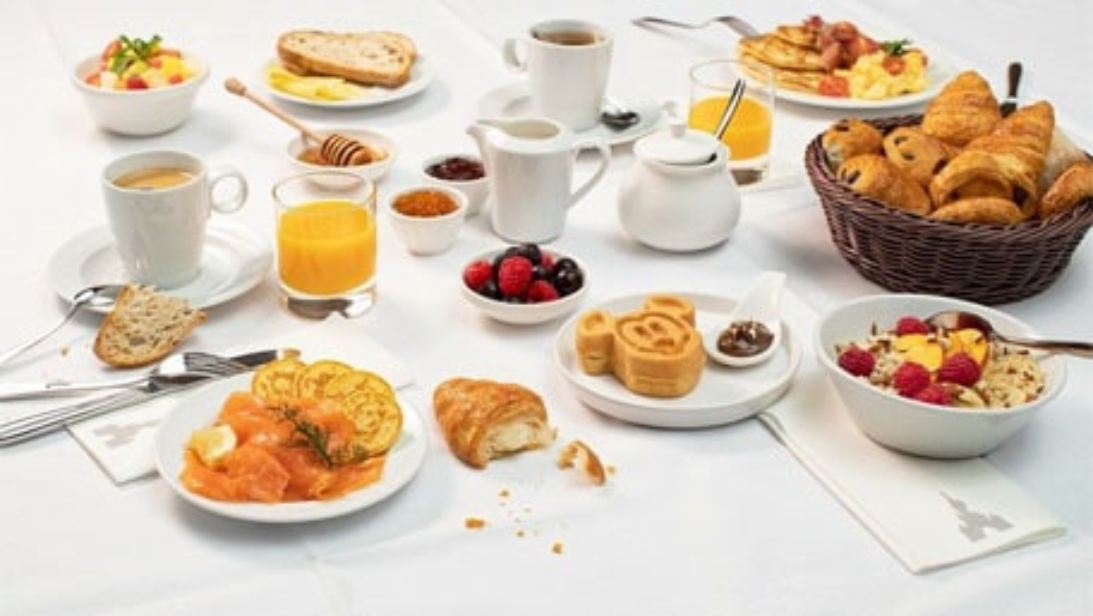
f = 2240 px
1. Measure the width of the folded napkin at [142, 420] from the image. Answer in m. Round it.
approximately 0.1 m
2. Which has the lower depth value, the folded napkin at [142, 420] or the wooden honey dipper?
the folded napkin
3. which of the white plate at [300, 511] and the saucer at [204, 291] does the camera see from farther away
the saucer
